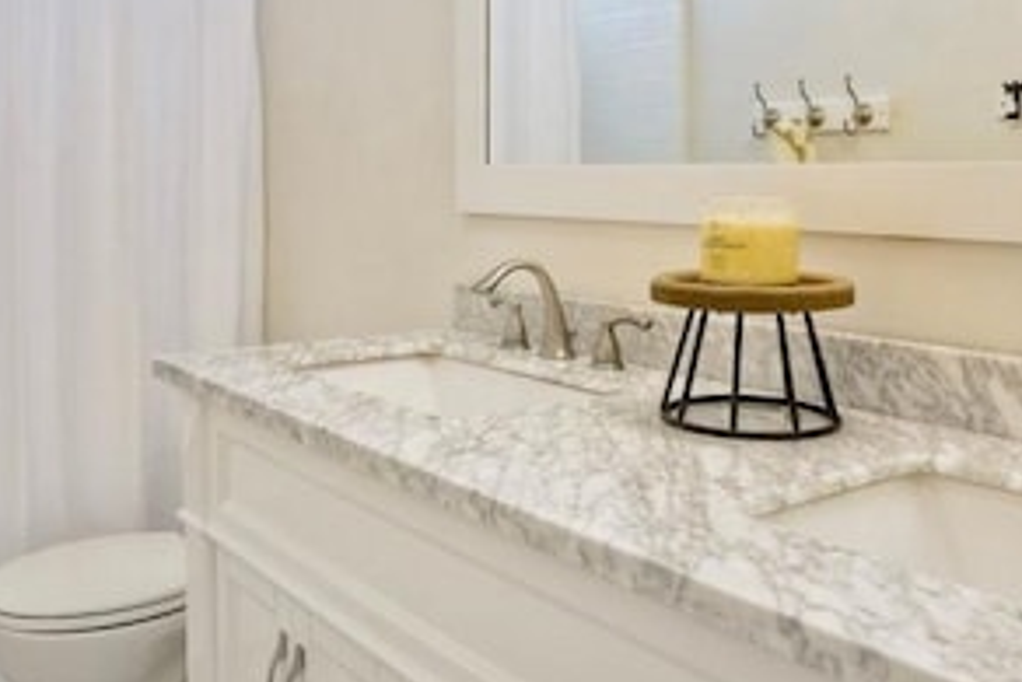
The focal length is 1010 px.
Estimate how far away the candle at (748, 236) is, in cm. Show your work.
Edges: (698, 241), (800, 241)
Actual size ≈ 11.2 cm
Size in the image = 800 - 698 = 102 px
Distance = focal length · actual size / size in the image = 1010 · 11.2 / 102 = 110.9 cm
